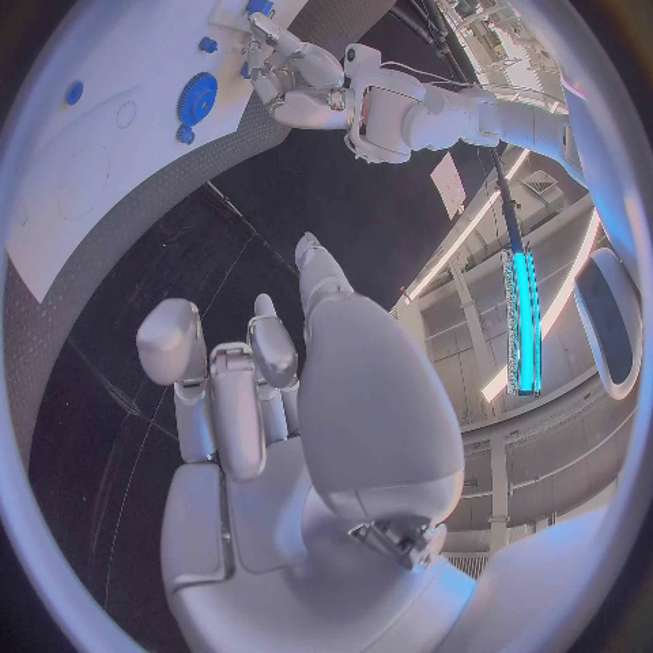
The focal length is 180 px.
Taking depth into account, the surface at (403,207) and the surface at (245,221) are 93.6 cm apart.
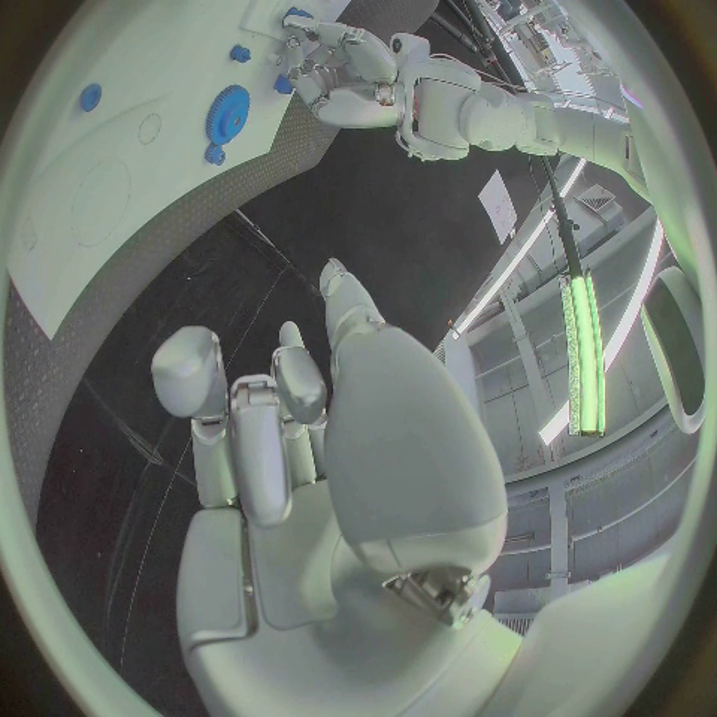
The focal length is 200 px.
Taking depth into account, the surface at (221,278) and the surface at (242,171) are 56.5 cm apart.
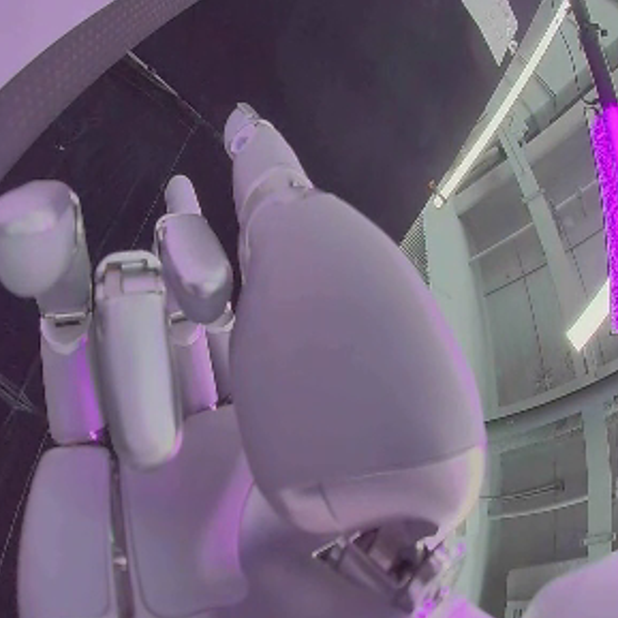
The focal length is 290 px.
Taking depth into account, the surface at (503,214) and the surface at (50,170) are 356.7 cm apart.
